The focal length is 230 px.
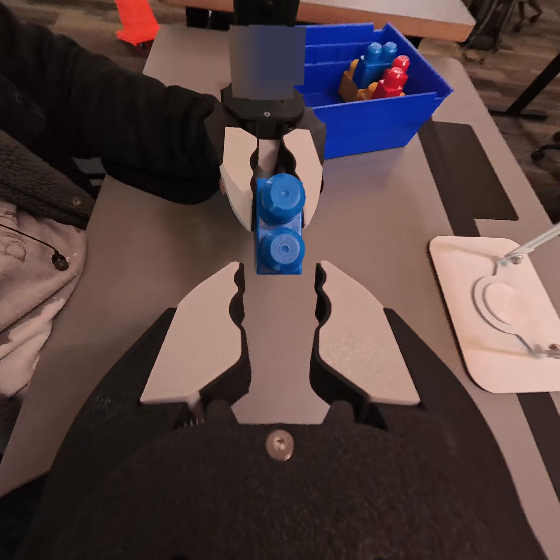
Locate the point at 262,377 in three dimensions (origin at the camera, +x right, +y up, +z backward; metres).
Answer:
(-0.020, -0.114, -0.273)

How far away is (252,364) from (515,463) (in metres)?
0.32

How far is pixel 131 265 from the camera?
311mm

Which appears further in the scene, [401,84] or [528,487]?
[401,84]

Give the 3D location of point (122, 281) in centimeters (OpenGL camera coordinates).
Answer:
(-20.2, -0.2, -30.1)

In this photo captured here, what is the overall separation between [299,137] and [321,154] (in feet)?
0.08

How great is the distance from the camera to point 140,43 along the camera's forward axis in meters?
1.76

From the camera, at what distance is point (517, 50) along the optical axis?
232.3 cm

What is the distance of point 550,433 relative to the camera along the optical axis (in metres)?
0.28

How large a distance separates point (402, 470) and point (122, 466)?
2.19 inches

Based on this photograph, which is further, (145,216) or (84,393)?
(145,216)

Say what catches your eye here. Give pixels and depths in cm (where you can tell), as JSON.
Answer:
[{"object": "blue bin", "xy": [363, 133], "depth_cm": 39.1}, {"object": "block", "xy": [278, 227]}]

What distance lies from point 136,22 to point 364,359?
8.294ft

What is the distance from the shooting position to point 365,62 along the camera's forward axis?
419 mm

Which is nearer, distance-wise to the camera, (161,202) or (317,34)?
(161,202)

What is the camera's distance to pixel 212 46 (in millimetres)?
532

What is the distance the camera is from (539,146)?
172.1 cm

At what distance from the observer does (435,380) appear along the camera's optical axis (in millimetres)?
67
